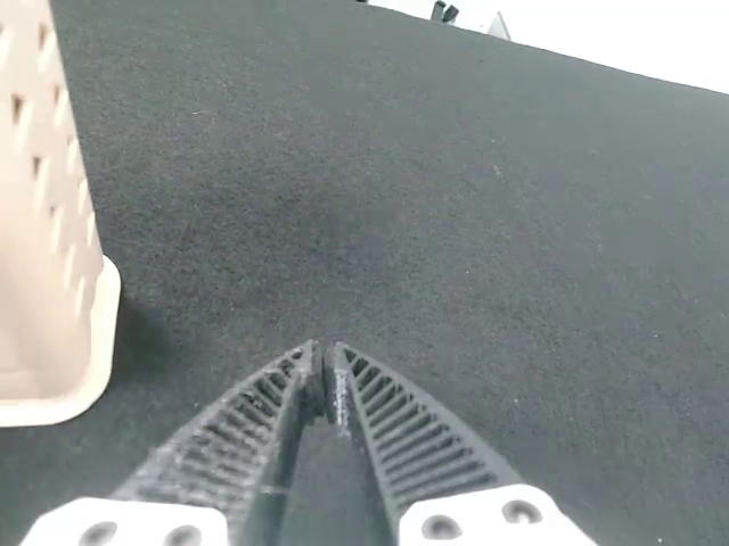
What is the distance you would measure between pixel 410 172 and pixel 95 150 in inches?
5.83

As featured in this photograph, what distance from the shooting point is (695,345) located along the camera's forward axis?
238mm

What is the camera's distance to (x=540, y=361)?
0.711 feet

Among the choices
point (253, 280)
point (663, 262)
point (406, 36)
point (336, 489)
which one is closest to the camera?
point (336, 489)

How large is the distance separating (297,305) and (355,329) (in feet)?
0.083

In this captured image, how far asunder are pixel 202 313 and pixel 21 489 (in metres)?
0.078

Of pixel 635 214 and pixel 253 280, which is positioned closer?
pixel 253 280

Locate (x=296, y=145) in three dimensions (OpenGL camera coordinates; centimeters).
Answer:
(-3.1, 6.1, -26.0)

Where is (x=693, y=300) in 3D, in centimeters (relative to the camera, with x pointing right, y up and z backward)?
(16.4, -1.7, -25.4)

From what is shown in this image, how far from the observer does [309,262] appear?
0.727 ft

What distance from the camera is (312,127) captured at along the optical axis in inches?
10.60

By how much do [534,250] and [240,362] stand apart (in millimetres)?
149

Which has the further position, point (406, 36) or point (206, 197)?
point (406, 36)

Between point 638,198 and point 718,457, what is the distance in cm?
14.2

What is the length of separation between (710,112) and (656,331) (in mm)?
211

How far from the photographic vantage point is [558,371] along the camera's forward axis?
21.6cm

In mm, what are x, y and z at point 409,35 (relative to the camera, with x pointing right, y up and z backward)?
(34, 149, -336)

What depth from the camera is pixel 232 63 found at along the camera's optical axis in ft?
0.936

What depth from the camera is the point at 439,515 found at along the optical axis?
0.250 ft

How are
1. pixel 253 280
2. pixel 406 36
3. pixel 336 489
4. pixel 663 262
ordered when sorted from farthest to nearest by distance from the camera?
pixel 406 36 > pixel 663 262 > pixel 253 280 > pixel 336 489

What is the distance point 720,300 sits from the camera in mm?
258

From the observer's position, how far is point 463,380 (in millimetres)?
205

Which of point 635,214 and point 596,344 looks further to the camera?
point 635,214
